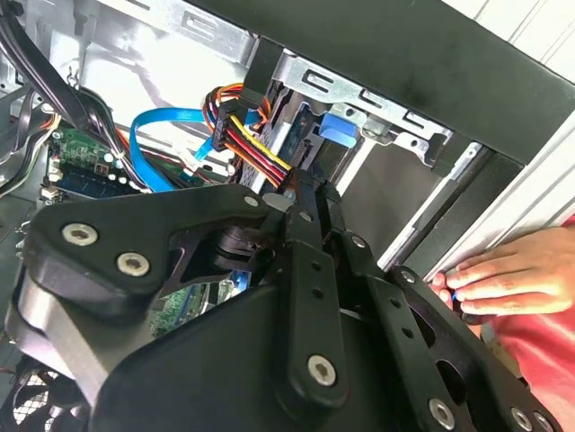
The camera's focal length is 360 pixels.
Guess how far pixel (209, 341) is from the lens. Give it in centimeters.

7cm

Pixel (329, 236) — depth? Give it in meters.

0.14m

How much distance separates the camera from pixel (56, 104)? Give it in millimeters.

179mm

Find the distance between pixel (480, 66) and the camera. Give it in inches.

5in

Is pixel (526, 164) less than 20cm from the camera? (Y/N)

Y

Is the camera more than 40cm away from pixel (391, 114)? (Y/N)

N

